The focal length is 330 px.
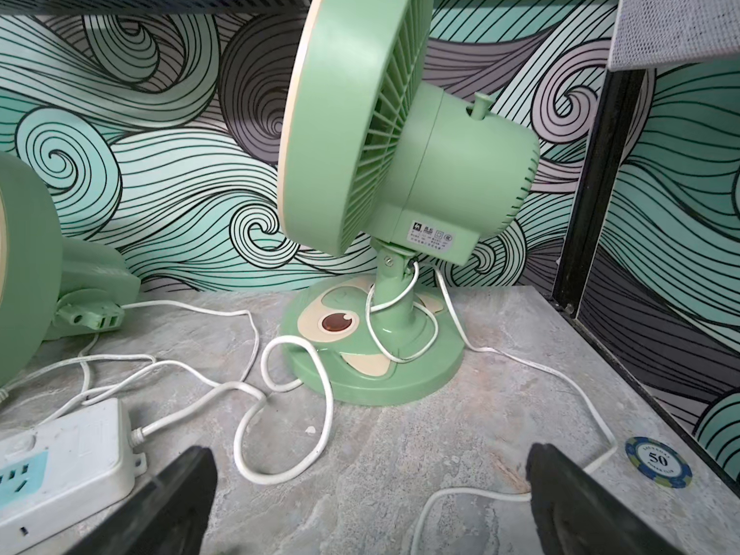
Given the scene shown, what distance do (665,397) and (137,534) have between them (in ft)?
1.71

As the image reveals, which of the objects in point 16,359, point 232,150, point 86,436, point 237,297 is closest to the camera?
point 86,436

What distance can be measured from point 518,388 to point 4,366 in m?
0.49

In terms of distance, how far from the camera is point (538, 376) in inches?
14.25

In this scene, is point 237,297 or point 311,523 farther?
point 237,297

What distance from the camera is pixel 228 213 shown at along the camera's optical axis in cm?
50.2

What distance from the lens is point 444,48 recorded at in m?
0.42

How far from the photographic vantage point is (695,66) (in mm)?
350

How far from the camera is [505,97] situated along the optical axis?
442mm

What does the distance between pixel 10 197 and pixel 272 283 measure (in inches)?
12.47

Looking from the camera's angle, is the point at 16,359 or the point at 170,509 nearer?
the point at 170,509

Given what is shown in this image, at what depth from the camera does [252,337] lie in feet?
1.43

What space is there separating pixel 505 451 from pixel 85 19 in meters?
0.65

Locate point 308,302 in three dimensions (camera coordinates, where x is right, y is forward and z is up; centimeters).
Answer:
(-8.3, 43.7, -3.1)

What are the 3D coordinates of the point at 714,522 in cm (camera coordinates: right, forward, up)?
(23.8, 23.1, -15.8)

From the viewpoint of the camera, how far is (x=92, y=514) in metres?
0.23

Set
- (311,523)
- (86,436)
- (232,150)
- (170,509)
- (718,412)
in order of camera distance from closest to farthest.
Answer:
(170,509) → (311,523) → (86,436) → (718,412) → (232,150)

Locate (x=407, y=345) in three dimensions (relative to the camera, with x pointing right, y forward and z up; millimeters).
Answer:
(42, 364, -71)

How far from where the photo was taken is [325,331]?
37.2cm

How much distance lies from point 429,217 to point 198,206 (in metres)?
0.38

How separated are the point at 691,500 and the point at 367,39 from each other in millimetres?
369

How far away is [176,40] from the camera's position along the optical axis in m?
0.41

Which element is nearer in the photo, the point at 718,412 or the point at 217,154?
the point at 718,412
